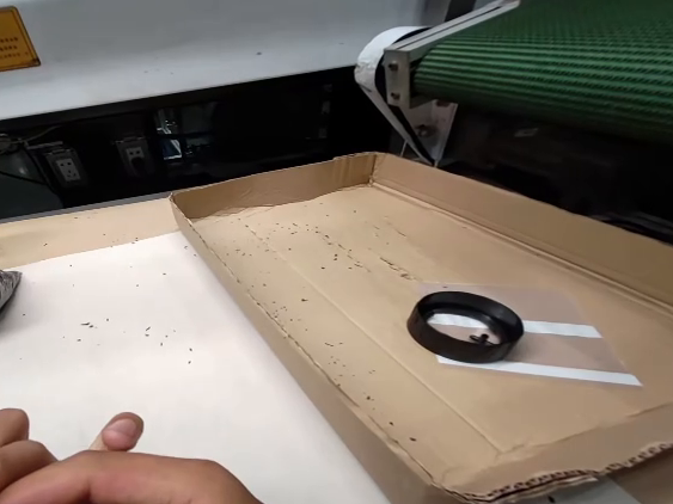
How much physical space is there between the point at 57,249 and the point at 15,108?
0.266 metres

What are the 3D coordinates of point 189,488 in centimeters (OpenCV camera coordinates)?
(-4.5, 10.3, 11.6)

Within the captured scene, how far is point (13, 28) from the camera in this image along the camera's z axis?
33.1cm

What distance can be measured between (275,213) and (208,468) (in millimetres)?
436

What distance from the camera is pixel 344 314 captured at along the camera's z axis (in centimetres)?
37.7

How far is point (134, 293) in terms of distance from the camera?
0.367 m

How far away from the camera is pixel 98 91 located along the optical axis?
436 mm

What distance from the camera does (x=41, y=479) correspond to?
9.5 cm

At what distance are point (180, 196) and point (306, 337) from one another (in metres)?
0.267

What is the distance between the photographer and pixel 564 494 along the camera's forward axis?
28.0 centimetres

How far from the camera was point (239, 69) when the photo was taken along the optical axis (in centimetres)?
51.5

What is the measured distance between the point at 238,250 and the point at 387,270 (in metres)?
0.161

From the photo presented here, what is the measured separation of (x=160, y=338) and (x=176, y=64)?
1.531ft

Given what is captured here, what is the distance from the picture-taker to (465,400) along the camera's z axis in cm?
32.3

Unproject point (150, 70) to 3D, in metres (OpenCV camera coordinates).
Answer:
(-0.234, -0.325, 0.449)

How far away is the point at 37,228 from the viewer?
0.453 meters

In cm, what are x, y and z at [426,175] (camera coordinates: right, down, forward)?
(10.3, -12.8, 54.9)

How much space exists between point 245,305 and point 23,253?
334 millimetres
